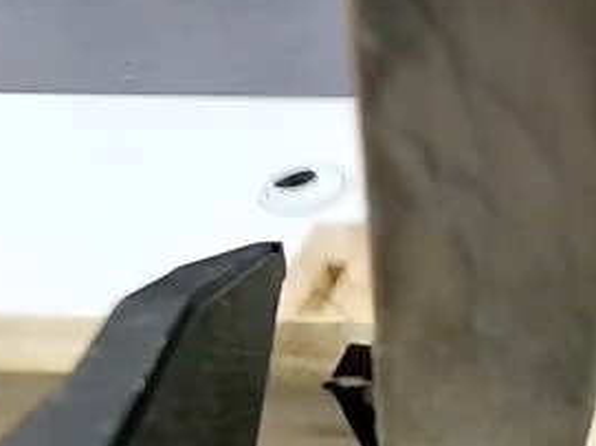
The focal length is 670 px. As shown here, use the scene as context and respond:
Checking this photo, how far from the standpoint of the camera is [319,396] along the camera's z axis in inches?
4.16

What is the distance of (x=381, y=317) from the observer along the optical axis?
67 millimetres

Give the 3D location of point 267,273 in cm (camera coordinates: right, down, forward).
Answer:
(-0.4, 0.7, 9.6)

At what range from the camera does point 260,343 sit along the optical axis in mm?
95

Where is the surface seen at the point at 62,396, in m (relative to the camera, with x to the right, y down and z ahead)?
(-0.021, 0.016, 0.069)

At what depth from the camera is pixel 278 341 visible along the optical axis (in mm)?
108

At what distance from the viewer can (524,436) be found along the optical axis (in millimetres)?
73

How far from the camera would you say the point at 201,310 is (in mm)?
79

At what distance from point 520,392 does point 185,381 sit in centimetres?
3.5

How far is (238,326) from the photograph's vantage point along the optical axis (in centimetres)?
8.8

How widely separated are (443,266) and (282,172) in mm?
385

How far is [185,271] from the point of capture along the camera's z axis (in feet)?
0.29

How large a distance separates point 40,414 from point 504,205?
45 mm

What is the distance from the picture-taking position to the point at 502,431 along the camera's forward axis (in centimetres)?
7.3

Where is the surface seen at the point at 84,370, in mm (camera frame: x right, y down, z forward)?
(-19, 14, 71)
